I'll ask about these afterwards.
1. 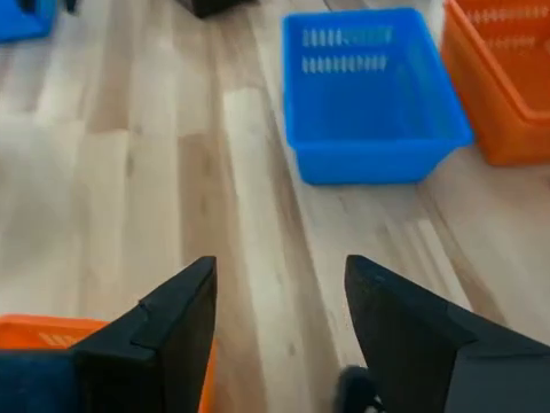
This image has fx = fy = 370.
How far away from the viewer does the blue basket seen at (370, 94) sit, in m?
0.335 m
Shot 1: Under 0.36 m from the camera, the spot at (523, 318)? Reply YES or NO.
YES
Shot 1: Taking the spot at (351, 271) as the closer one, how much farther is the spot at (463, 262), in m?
0.141 m
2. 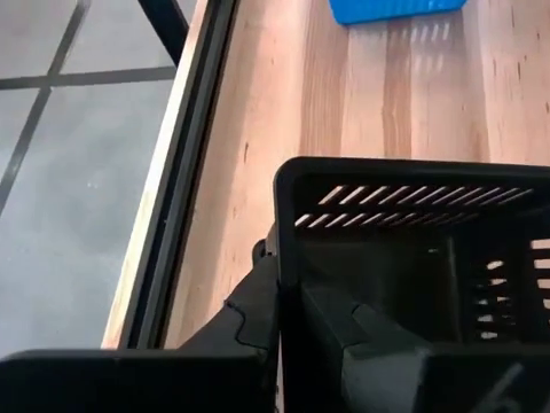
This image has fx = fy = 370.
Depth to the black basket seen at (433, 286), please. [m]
0.172 m
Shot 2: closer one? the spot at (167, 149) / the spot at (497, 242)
the spot at (497, 242)
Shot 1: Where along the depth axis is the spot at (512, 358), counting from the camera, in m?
0.050 m
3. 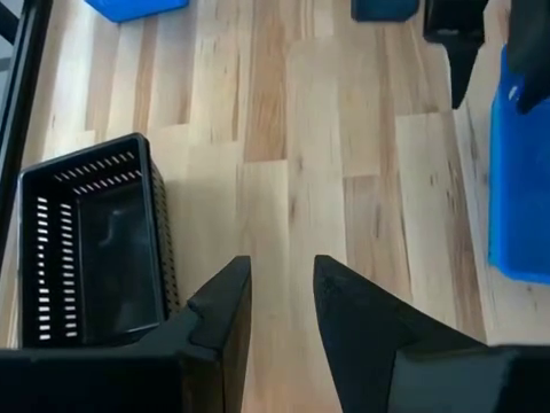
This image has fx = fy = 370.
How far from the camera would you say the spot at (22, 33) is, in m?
0.383 m
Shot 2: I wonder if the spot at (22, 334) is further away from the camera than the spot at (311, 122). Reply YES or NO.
YES
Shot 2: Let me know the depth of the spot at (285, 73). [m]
0.277 m
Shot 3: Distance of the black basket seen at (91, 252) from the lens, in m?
0.308 m
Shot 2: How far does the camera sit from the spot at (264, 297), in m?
0.077 m
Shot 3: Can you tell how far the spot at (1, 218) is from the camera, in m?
0.331 m
